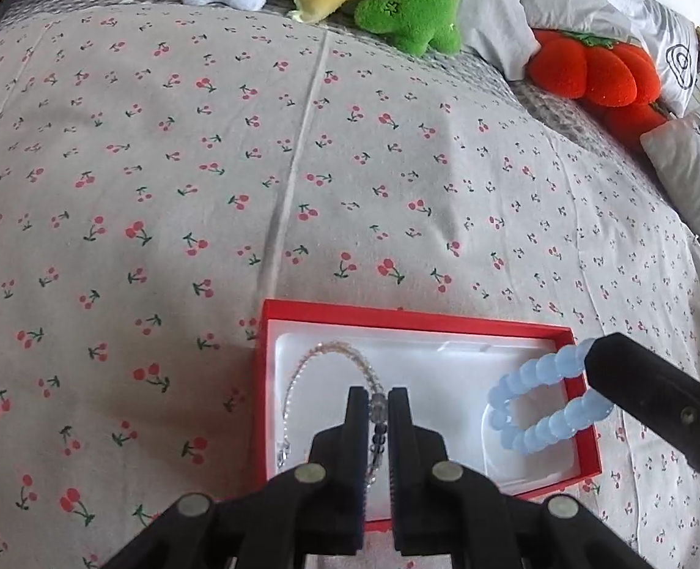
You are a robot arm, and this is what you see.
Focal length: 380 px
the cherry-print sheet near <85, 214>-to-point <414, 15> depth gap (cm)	21.4
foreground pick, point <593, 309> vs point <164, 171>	point <164, 171>
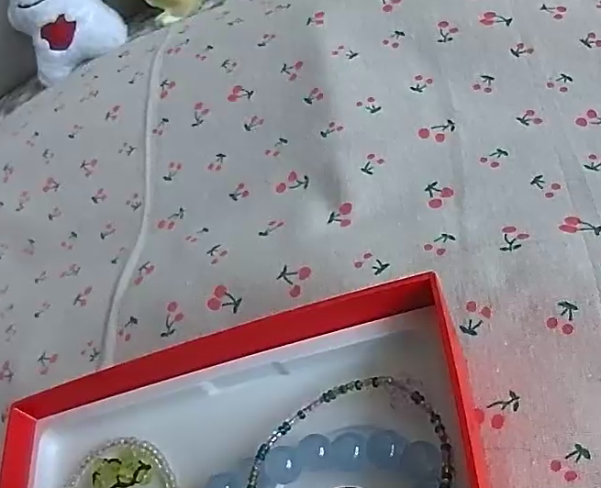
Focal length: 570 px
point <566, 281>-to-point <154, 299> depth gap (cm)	8.1
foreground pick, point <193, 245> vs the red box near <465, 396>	red box near <465, 396>
